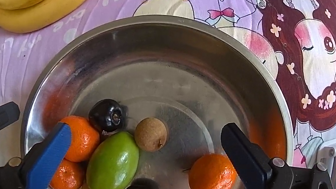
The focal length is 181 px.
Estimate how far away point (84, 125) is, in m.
0.14
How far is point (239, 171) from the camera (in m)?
0.07
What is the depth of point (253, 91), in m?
0.12
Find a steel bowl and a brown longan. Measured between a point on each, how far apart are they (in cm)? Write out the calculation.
Steel bowl: at (244, 51), depth ≈ 12.0 cm
Brown longan: at (150, 134), depth ≈ 12.6 cm
Difference in the image plane ≈ 9.3 cm
Depth difference = 12.6 - 12.0 = 0.6 cm
Straight-line distance = √(difference in the image plane² + depth difference²) = √(9.3² + 0.6²) = 9.3 cm
